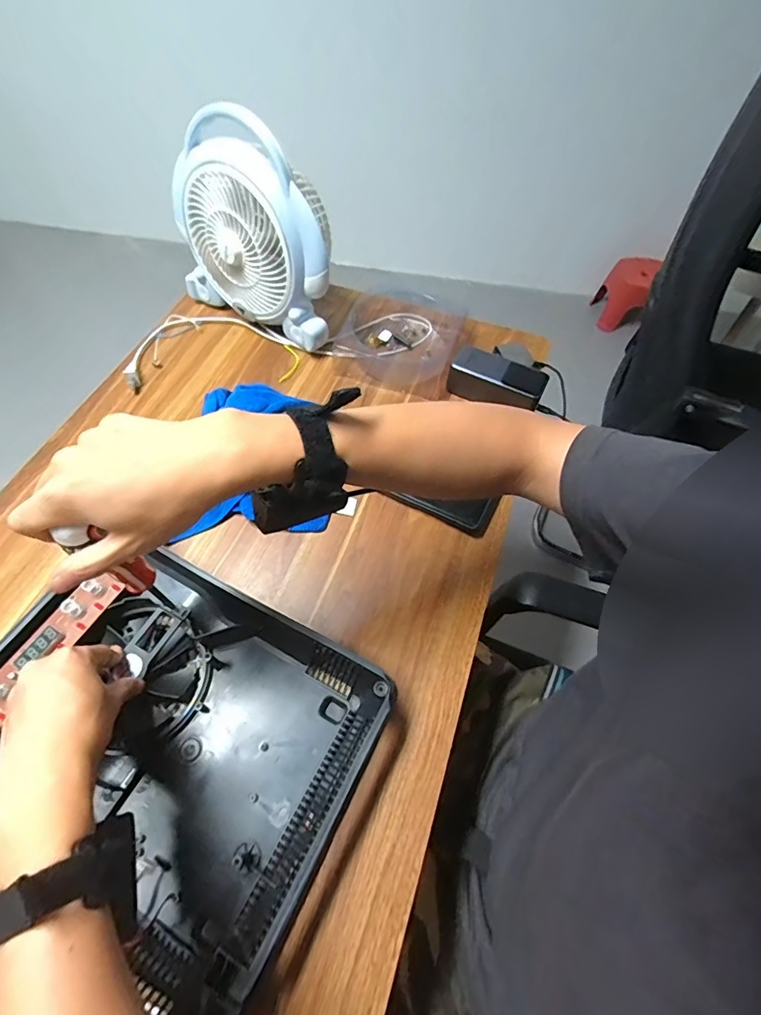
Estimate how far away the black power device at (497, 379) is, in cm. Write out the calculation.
Opposite edges: (449, 367), (542, 394)
True span ≈ 13.6 cm
Span in the image = √((542 - 449)² + (394 - 367)²) = 97 px
Focal length ≈ 460 px
Distance = focal length · true span / span in the image = 460 · 13.6 / 97 = 64.5 cm
